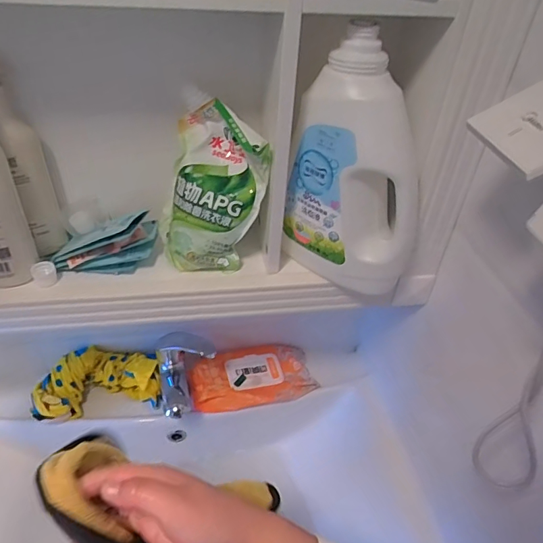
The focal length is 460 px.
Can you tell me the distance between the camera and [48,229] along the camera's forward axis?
0.564 m

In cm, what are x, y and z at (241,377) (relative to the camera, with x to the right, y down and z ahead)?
(-5.3, 18.6, 79.7)

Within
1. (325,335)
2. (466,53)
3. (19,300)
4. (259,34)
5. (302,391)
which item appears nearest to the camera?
(466,53)

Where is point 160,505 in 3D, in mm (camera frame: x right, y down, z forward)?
(-82, 173, 337)

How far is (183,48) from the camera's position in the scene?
54.5 centimetres

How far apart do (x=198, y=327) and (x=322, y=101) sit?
1.357 feet

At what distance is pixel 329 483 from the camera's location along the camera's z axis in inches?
32.14

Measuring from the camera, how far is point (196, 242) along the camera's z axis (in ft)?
1.812

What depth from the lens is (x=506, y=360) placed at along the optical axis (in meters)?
0.500

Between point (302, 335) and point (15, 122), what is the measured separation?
67.8 cm

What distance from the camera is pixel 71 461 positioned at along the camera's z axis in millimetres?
362

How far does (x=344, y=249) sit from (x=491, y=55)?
0.779ft

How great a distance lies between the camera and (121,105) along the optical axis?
60.2cm

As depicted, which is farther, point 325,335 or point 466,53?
point 325,335

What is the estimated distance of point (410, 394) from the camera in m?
0.726

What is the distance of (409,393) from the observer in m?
0.727

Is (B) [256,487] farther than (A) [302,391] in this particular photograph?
No

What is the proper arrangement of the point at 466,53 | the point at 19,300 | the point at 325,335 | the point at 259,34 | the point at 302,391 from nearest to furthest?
the point at 466,53, the point at 259,34, the point at 19,300, the point at 302,391, the point at 325,335

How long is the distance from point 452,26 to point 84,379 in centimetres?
73.0

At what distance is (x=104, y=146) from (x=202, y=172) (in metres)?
0.187

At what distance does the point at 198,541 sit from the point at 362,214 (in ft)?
1.126

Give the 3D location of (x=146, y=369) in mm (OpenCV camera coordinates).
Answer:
(-207, 162, 751)
